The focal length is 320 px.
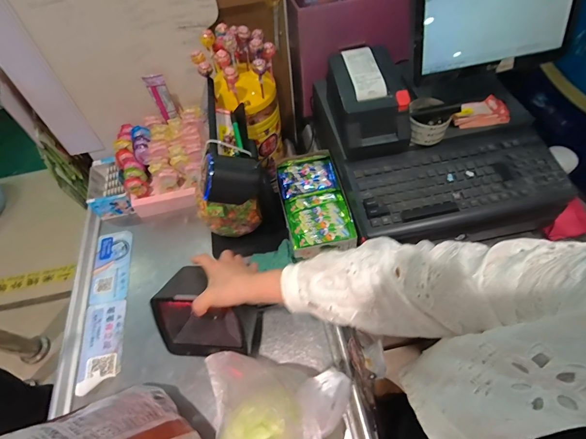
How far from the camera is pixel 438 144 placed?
2.080 feet

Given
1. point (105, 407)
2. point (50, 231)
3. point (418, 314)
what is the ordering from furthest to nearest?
point (50, 231), point (105, 407), point (418, 314)

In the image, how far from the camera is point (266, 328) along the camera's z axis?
0.621m

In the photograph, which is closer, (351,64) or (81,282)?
(351,64)

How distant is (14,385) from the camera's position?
0.794 m

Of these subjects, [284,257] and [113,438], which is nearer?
[113,438]

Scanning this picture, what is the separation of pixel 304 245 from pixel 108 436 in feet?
1.263

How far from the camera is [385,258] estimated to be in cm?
35.7

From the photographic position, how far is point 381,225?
564 mm

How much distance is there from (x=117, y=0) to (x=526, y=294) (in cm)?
74.8

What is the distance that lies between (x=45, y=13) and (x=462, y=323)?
31.52 inches

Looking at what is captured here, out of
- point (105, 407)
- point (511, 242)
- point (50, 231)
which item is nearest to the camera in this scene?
point (511, 242)

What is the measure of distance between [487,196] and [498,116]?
183mm

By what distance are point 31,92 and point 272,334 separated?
0.697m

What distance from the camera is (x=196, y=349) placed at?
54.2 centimetres

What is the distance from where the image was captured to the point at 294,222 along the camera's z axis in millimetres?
632

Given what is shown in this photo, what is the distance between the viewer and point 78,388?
1.887 ft

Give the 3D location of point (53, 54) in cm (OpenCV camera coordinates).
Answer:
(-45.9, -31.8, 62.0)

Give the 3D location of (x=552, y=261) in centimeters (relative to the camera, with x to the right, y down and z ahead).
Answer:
(19.4, 3.1, 24.1)

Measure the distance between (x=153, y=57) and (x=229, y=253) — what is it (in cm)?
44.4

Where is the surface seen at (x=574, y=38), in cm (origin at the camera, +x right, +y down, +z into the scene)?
(60.2, -38.6, 68.8)

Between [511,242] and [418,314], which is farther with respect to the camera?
[418,314]

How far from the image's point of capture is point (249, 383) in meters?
0.436
